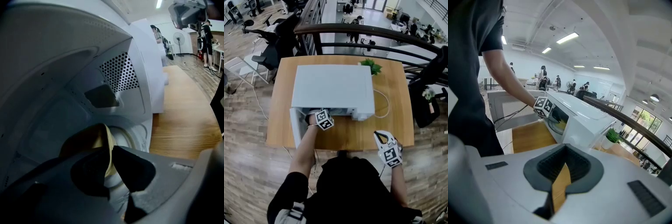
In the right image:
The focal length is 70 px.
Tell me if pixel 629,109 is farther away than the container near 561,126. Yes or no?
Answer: Yes
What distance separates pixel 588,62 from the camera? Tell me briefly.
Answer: The range from the camera to pixel 588,62 is 415.6 centimetres.
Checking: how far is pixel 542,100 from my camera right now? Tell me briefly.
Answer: Pixel 542,100 sits 30.1 centimetres from the camera.
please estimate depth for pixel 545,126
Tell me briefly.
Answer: The estimated depth of pixel 545,126 from the camera is 51.5 centimetres.
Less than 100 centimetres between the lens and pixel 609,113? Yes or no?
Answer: Yes
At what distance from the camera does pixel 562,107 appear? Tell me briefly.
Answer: In camera coordinates, pixel 562,107 has a depth of 31.6 centimetres.
